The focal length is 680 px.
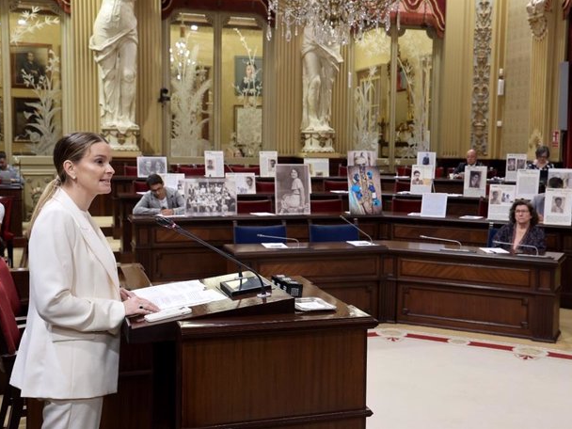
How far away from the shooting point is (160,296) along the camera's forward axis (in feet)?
8.08

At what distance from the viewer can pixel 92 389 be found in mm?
2098

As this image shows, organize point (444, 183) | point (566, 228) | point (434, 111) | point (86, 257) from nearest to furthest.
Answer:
point (86, 257) → point (566, 228) → point (444, 183) → point (434, 111)

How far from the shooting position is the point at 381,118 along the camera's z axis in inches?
525

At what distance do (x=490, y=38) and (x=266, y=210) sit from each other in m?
7.23

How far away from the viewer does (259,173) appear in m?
11.2

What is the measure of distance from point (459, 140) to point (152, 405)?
37.1ft

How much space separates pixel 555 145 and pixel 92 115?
752cm

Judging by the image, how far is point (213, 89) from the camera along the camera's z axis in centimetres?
1227

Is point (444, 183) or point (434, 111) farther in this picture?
point (434, 111)

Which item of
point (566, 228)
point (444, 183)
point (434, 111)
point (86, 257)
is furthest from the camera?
point (434, 111)

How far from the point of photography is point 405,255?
585 centimetres

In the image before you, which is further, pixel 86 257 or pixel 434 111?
pixel 434 111

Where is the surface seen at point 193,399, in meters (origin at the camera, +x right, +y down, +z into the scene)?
(-0.32, 0.63, 2.34)

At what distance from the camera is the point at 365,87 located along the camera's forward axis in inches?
518

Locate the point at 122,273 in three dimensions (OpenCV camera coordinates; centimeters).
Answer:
(-79, 29, 331)

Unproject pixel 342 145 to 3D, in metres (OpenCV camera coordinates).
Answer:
(1.05, -1.28, 12.55)

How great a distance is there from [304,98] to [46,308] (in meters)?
10.2

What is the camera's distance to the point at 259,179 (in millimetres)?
9952

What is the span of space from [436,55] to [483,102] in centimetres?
142

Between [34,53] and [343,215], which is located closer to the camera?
[343,215]

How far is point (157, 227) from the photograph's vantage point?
661 centimetres

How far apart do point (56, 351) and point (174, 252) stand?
466 centimetres
